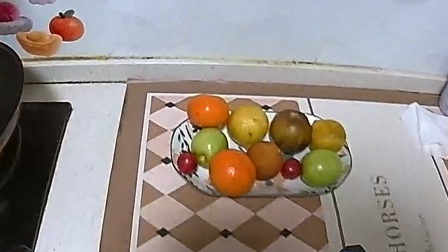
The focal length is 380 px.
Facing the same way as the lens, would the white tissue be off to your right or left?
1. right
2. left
1. right
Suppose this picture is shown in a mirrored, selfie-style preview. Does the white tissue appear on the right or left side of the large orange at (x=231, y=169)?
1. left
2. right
1. left
